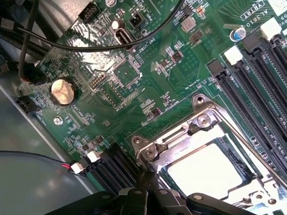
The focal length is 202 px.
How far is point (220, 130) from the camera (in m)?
0.135
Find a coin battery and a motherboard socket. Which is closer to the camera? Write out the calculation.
Coin battery: at (63, 91), depth ≈ 15.7 cm
Motherboard socket: at (199, 120), depth ≈ 13.7 cm
Compare the depths: 13.7 < 15.7
Answer: motherboard socket
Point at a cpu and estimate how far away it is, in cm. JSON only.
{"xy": [204, 166], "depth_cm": 14.6}
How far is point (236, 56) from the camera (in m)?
0.109
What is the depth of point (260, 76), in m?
0.120
